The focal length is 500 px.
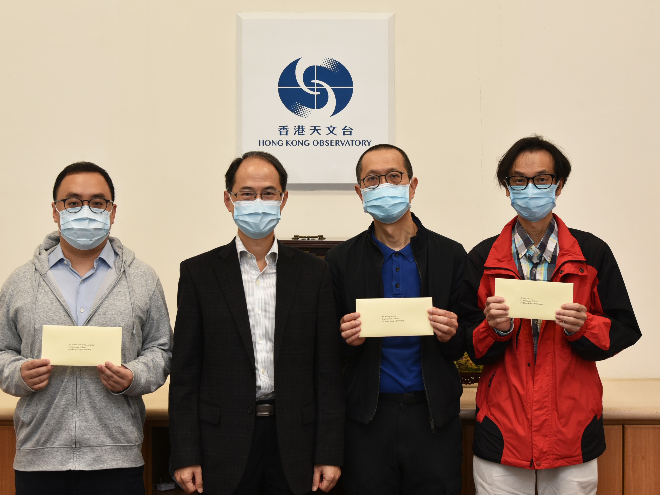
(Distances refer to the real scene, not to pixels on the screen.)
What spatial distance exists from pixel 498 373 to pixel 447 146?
75.2 inches

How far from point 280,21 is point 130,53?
1.04 metres

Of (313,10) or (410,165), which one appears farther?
(313,10)

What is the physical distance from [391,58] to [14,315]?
2716 millimetres

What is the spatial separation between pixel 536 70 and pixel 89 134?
3093 mm

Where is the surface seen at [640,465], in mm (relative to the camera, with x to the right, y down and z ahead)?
(1546, 1088, 2539)

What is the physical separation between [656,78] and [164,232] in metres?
3.53

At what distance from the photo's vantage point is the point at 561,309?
71.0 inches

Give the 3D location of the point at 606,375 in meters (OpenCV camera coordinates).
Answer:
(1.90, 0.88, 3.50)

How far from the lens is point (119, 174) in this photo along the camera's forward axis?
3.36 metres

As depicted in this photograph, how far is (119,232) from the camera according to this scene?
11.1 feet

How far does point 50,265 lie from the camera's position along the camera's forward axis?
1.91m

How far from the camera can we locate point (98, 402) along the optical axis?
6.01 feet

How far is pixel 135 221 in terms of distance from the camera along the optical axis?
338cm

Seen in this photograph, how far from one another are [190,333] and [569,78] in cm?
310

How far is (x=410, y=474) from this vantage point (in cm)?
188

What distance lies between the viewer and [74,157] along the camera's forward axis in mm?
3377

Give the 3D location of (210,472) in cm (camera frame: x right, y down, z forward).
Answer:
(-42, 80, 176)

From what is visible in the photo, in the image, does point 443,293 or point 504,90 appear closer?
point 443,293

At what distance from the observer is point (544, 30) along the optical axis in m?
3.46

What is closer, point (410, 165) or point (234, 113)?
point (410, 165)
